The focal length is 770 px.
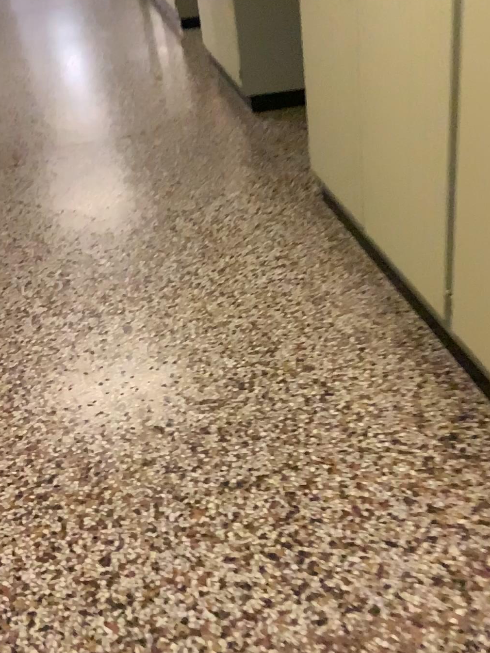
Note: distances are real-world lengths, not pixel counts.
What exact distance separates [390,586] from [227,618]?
0.34m

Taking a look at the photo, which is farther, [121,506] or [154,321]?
[154,321]

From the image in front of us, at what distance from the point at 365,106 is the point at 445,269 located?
613mm

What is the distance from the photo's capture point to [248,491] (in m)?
1.89

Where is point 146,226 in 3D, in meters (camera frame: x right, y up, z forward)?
(-0.41, 0.42, 3.25)

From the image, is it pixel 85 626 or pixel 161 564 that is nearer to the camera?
pixel 85 626

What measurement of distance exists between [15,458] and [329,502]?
85 cm

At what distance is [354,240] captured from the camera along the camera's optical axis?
2.88 m

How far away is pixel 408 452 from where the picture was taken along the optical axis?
6.34 feet

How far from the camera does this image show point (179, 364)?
7.78ft

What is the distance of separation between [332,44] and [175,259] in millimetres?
982

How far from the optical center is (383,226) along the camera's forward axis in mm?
2462

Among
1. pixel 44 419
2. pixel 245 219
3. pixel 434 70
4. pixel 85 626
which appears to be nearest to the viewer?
pixel 85 626

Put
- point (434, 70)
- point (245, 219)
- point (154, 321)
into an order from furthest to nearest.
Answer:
point (245, 219) → point (154, 321) → point (434, 70)

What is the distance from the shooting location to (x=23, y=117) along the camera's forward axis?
4.72 meters

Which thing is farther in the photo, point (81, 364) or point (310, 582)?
point (81, 364)

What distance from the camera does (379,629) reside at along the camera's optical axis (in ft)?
5.03

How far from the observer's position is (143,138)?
4190mm

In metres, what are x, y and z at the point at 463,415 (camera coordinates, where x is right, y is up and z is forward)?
(0.57, -0.23, 2.03)

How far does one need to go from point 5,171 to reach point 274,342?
230cm

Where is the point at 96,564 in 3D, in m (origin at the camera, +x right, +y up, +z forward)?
(-0.33, -0.53, 1.76)

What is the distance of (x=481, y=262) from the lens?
185cm

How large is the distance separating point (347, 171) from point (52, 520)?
1579mm
